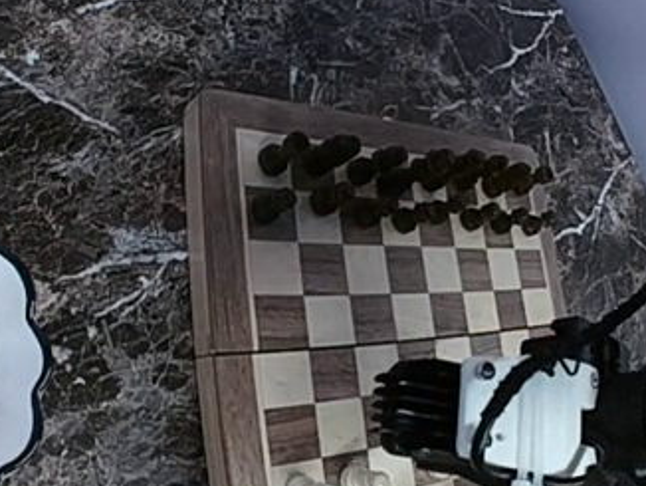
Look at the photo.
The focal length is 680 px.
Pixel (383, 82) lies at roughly 478 mm from the camera.
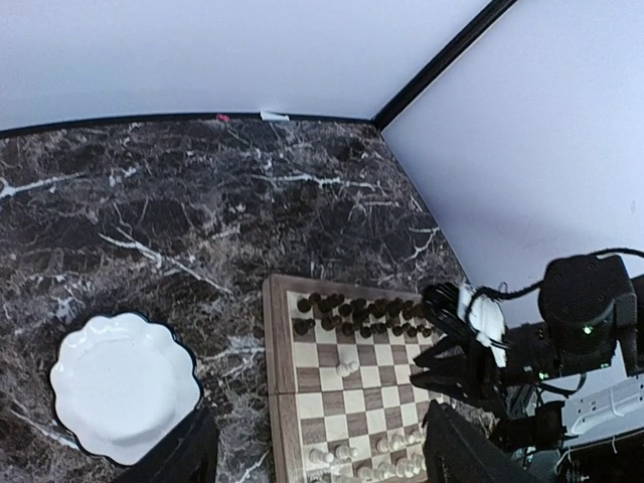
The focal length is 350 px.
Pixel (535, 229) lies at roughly 639 mm from the camera.
